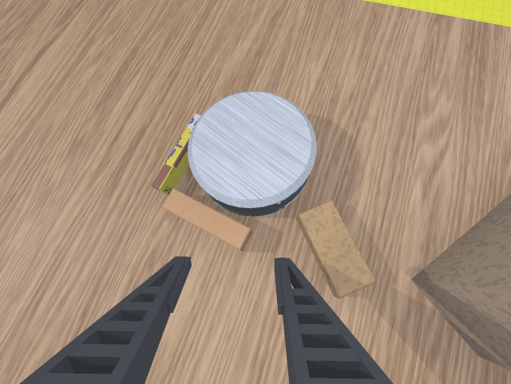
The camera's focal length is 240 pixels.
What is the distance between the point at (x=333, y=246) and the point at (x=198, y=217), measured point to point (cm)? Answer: about 8.8 cm
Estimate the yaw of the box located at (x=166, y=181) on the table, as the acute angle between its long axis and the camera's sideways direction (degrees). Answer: about 65°
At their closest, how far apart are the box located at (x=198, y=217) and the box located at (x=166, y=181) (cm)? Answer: about 0.8 cm
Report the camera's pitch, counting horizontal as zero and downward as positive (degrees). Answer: about 73°
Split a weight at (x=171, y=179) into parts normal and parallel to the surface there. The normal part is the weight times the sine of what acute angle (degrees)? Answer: about 1°
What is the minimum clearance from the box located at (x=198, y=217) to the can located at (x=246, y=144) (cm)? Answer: about 0.5 cm
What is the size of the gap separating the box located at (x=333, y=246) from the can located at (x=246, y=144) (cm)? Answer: about 1.1 cm
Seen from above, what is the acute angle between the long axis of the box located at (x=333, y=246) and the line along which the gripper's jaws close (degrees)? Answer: about 66°
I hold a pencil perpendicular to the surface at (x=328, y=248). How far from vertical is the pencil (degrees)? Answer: about 0°
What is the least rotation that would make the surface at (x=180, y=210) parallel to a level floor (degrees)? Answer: about 0°
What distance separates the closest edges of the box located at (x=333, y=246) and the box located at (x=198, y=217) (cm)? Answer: about 3.2 cm
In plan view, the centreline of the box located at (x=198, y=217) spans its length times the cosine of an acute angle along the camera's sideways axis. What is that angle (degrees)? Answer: about 28°
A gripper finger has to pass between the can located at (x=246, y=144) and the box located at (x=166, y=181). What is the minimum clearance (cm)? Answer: about 0.5 cm
